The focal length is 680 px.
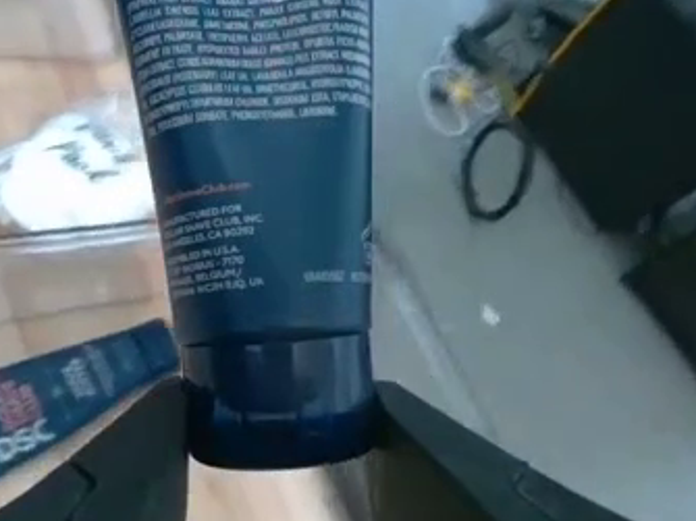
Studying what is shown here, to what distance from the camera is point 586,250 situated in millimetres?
2322

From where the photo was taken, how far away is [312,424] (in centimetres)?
9.3

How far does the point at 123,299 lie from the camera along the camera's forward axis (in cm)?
33.0

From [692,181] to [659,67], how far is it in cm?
35.4

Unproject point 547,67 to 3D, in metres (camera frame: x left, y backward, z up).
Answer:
(-0.623, -2.342, 0.619)

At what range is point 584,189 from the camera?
7.863 ft

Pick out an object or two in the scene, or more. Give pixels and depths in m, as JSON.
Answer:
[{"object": "dark blue tube", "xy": [248, 160], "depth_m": 0.093}]

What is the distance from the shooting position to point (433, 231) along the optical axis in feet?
6.44

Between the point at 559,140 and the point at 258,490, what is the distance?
224.9 centimetres

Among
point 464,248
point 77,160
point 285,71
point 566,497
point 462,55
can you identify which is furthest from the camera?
point 462,55

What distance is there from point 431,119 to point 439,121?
0.104 ft

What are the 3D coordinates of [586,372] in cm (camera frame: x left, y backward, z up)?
(-63.6, -196.6, -30.9)

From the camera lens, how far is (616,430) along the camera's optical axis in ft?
6.21

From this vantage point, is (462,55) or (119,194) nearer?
(119,194)

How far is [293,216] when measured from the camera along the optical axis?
9.4 cm

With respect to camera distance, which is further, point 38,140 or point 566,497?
point 38,140

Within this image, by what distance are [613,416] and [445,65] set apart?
131.0 centimetres

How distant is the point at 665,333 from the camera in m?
2.28
